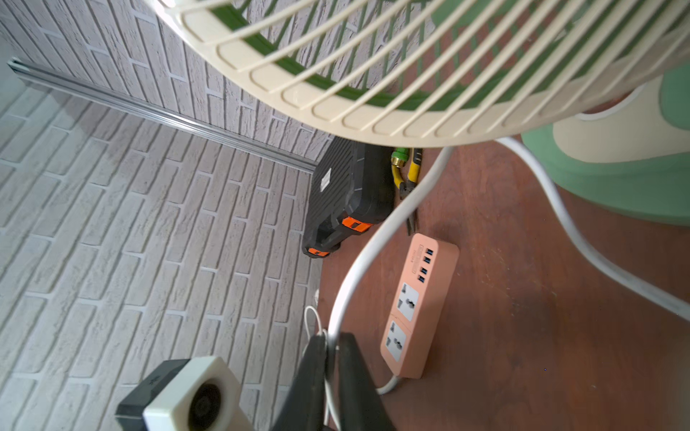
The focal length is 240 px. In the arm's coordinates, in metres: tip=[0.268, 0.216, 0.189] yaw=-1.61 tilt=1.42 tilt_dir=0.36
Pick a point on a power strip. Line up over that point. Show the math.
Power strip: at (432, 255)
Going straight down, the gripper lands at: (620, 380)
Offset right in the picture ~ -0.088 m
Offset up in the picture ~ 0.120 m
Picture right, in the arm's axes = (cos(yaw), sin(yaw)) = (cos(-1.61), sin(-1.61)) = (-0.039, -0.999)
Picture up, in the arm's axes = (-sin(yaw), cos(yaw)) = (0.999, -0.039)
Move = offset right * picture right + offset up * picture up = -0.088 * (-0.039, -0.999) + 0.120 * (0.999, -0.039) = (0.123, 0.083) m
Goal = tip + move = (0.268, 0.216) + (0.123, 0.083) = (0.391, 0.299) m
Length of the move = sqrt(0.123**2 + 0.083**2) = 0.148 m
Already lined up (within 0.02 m)? 0.148 >= 0.02, so no
